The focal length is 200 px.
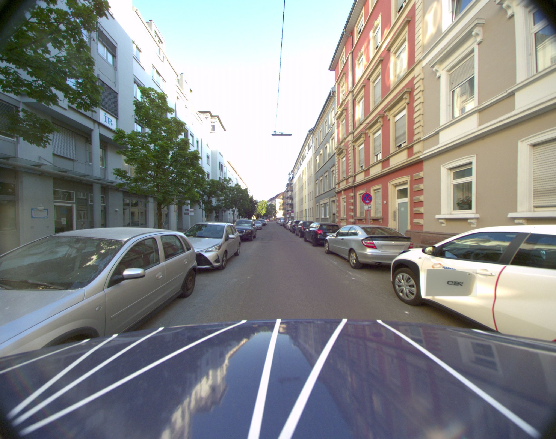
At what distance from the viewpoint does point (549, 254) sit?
1816 millimetres

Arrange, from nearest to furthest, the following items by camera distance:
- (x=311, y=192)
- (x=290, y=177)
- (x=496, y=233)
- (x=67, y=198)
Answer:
(x=496, y=233) → (x=67, y=198) → (x=311, y=192) → (x=290, y=177)

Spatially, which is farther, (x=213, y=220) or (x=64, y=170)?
(x=213, y=220)

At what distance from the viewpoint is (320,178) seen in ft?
88.7

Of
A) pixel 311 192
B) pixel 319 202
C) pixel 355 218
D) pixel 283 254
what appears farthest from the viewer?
pixel 311 192

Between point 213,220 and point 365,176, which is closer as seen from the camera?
point 365,176

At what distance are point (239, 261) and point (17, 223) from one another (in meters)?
8.81

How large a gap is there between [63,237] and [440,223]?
1691cm

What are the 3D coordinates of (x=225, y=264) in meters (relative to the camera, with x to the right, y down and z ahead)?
(-1.83, 1.48, 6.74)

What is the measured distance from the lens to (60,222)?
9304 millimetres

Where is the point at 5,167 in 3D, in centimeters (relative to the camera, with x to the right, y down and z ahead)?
(-901, -179, 642)

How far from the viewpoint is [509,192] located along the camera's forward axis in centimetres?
559

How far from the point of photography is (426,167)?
860 centimetres

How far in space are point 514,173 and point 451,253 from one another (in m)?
5.25

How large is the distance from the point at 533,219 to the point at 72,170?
17.8 meters

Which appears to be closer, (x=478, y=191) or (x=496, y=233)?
(x=496, y=233)

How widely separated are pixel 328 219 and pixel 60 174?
21.6 meters

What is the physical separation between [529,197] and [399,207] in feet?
18.5

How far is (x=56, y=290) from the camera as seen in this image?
2013mm

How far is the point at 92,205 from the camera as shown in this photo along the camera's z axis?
10.1 metres

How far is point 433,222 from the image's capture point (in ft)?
27.0

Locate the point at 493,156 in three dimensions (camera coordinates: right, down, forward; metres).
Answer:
(6.56, -2.01, 5.98)

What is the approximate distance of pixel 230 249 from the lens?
7142 millimetres
